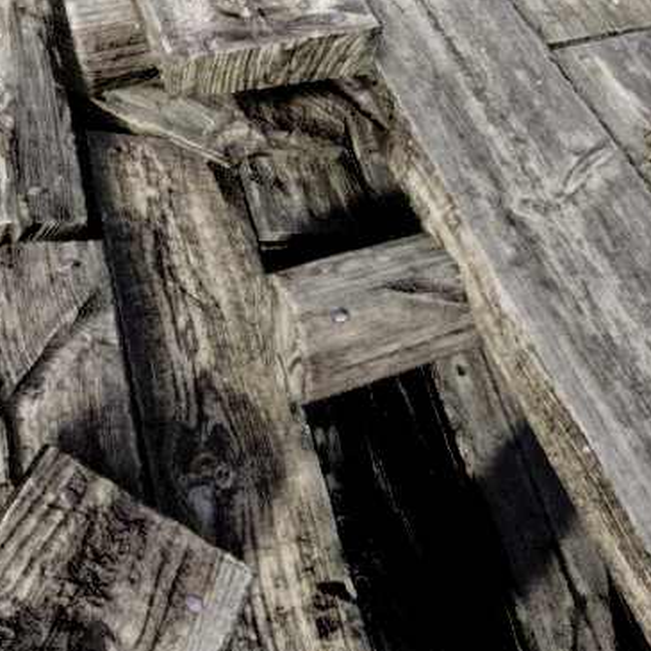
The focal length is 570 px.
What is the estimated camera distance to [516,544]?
2205 millimetres

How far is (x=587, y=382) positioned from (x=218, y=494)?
38.3 inches

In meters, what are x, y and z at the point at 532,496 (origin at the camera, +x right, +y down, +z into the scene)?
(0.75, 0.63, 2.34)

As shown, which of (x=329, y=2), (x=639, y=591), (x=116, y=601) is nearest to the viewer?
(x=116, y=601)

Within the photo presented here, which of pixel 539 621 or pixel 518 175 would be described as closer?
pixel 518 175

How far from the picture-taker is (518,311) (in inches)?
54.7

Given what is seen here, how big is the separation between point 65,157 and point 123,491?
3.09ft

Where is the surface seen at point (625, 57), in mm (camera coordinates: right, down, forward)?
(911, -836, 1855)

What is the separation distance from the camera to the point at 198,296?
5.83ft

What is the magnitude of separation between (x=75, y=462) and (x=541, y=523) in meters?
1.79

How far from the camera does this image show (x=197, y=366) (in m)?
1.70

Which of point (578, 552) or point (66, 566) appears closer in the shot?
point (66, 566)

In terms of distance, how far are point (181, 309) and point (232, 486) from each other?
54 cm

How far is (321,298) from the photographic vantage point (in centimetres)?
137

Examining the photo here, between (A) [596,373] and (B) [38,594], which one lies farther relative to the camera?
(A) [596,373]

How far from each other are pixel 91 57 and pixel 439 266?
120 centimetres

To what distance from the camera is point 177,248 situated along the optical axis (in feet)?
5.85

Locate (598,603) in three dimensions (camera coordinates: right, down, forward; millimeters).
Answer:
(973, 1007, 2362)

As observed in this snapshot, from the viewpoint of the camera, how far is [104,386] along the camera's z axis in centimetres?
138

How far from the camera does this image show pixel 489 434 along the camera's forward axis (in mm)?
2317

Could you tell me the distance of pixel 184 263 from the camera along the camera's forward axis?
1784 millimetres

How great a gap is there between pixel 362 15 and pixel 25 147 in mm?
975

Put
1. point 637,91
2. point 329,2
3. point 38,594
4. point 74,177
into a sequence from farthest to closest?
point 637,91, point 74,177, point 329,2, point 38,594
